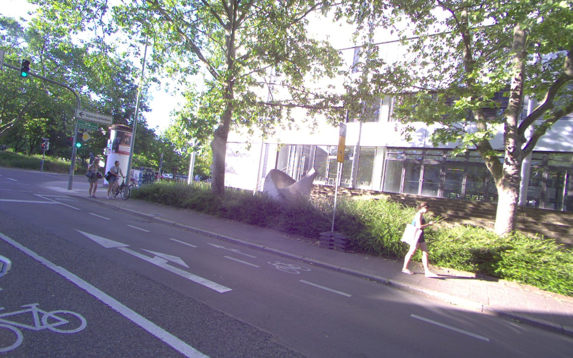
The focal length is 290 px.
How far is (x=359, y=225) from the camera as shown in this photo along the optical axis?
8.65m

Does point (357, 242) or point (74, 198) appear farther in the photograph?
point (74, 198)

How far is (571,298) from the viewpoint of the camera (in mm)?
6012

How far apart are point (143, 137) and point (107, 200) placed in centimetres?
3020

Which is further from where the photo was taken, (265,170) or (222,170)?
(265,170)

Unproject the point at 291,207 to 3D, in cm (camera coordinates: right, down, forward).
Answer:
(12, 66, 975)

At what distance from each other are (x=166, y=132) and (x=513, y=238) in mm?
49980

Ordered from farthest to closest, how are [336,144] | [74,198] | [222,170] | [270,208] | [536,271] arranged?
[336,144]
[74,198]
[222,170]
[270,208]
[536,271]

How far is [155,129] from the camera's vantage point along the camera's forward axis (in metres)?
43.1

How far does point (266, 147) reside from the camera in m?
26.8

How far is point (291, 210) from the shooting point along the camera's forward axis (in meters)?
9.71

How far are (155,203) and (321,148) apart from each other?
1857cm

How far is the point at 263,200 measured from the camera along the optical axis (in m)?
10.5

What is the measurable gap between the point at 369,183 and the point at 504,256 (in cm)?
1823

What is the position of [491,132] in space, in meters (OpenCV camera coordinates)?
(4.70, -1.20, 6.79)

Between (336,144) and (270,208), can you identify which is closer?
(270,208)

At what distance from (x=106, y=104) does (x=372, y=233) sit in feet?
134

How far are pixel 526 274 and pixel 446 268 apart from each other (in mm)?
1537

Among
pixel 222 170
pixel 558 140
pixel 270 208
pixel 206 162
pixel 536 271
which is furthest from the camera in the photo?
pixel 206 162

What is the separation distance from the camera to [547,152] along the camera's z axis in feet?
54.0

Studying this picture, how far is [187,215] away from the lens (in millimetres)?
11536

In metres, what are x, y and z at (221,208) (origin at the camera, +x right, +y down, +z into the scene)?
(-2.59, 0.81, 11.48)

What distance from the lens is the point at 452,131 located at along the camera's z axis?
8.02 m
